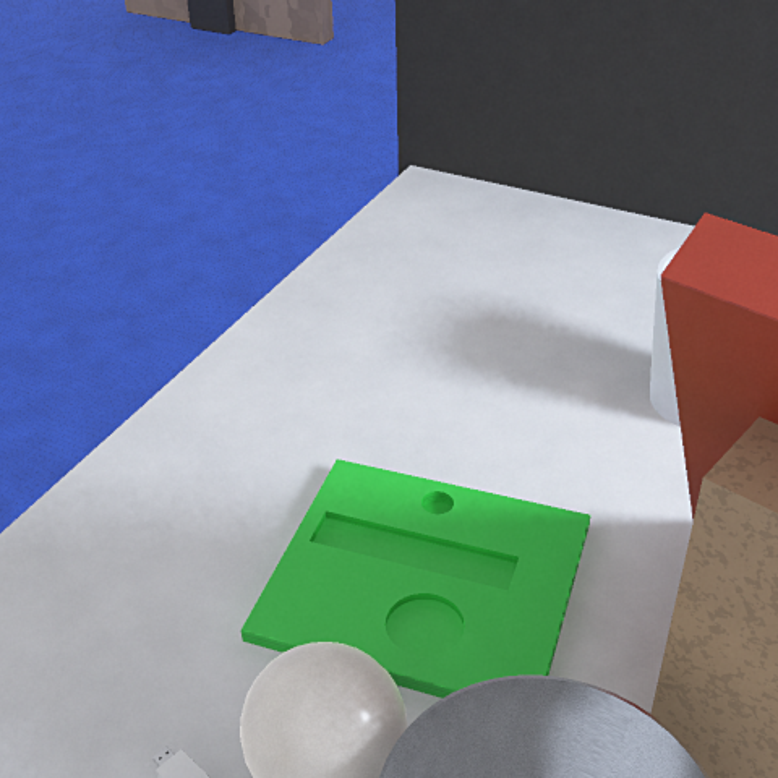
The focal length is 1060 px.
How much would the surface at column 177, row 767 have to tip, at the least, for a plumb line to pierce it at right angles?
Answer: 1 deg.
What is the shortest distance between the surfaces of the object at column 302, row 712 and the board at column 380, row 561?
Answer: 2.4 cm.
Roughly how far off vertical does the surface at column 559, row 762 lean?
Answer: 31 deg.
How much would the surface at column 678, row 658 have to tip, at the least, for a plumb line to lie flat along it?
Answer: 0 deg.
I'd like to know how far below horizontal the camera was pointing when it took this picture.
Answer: 38 deg.
